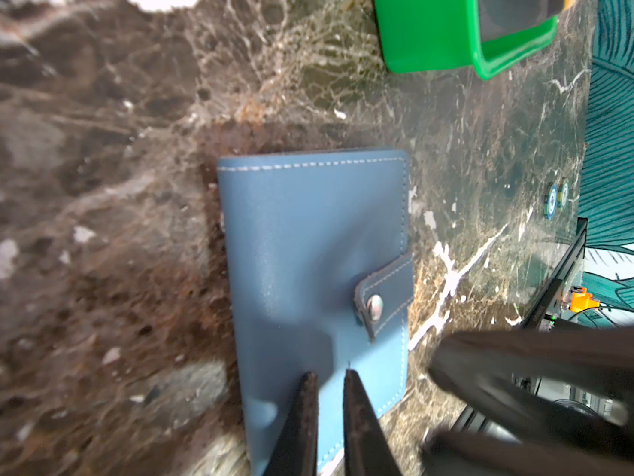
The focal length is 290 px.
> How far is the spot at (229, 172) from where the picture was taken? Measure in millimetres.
71 mm.
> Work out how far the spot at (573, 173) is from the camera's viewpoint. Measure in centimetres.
38.5 cm.
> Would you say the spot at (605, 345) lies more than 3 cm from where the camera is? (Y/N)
Y.
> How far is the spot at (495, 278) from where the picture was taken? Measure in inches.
9.5 in.
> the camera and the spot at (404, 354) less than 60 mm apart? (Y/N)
N.
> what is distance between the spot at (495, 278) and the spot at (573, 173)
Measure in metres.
0.278 m.
